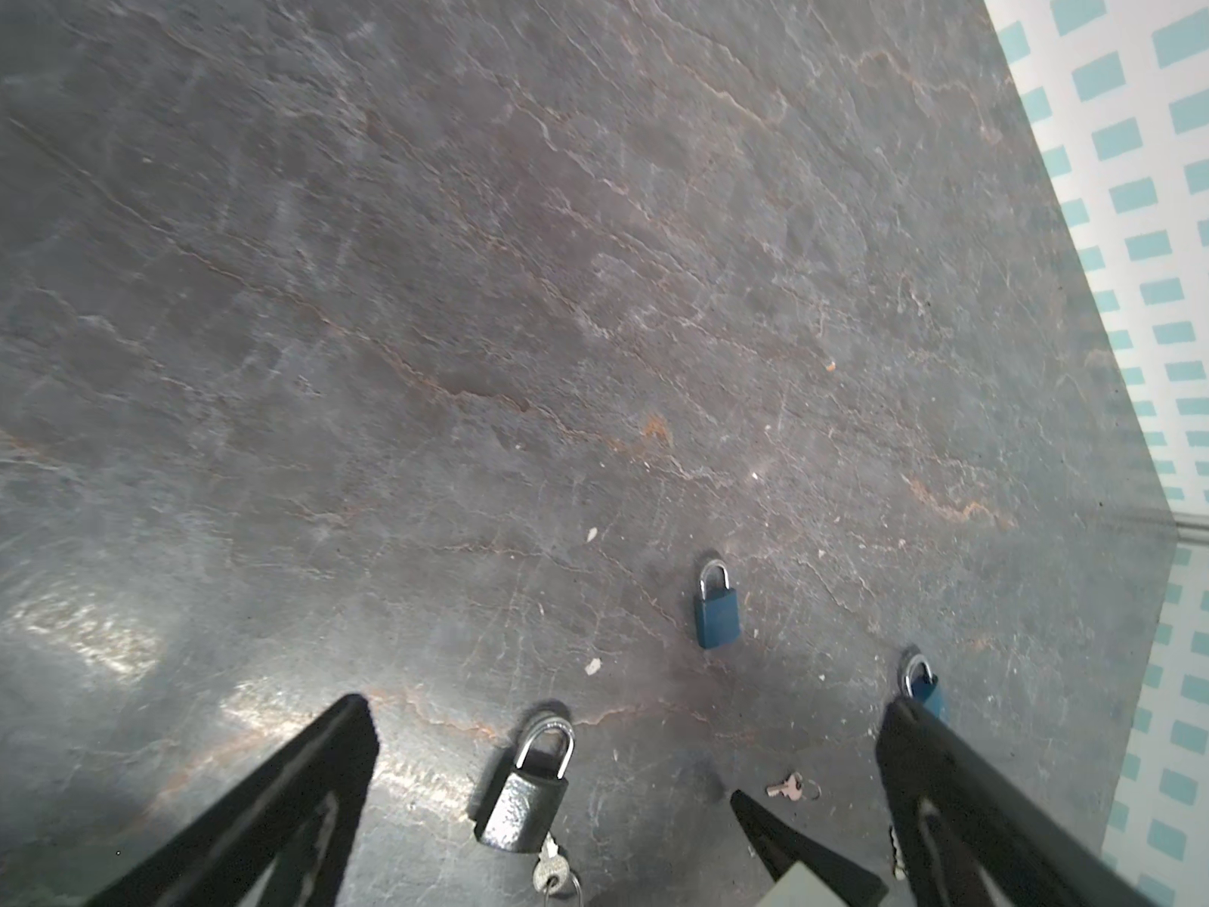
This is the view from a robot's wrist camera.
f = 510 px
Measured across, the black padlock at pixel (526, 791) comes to 3.1 cm.
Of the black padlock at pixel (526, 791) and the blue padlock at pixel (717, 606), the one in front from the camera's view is the black padlock.
